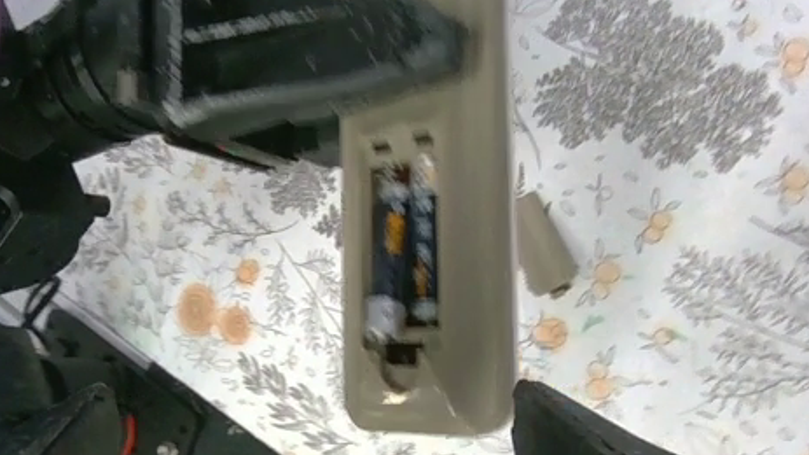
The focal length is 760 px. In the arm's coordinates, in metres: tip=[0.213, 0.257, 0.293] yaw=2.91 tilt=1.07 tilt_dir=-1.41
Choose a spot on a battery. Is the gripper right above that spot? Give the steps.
Battery: pixel (387, 308)
Spot straight below the gripper: (427, 392)
Offset right in the image: about -0.009 m
Offset up in the image: about 0.020 m
Image right, in the arm's axes = (cos(yaw), sin(yaw)) = (cos(2.91), sin(2.91)) = (-0.973, 0.230)
Image up, in the arm's axes = (-sin(yaw), cos(yaw)) = (-0.230, -0.973)
Move = offset right * image right + offset up * image up = -0.009 * (-0.973, 0.230) + 0.020 * (-0.230, -0.973) = (0.004, -0.022) m
New position = tip + move = (0.213, 0.257) + (0.004, -0.022) = (0.217, 0.235) m
Length of the move = sqrt(0.004^2 + (-0.022)^2) = 0.022 m
Lined up (within 0.02 m)? 0.022 >= 0.02, so no
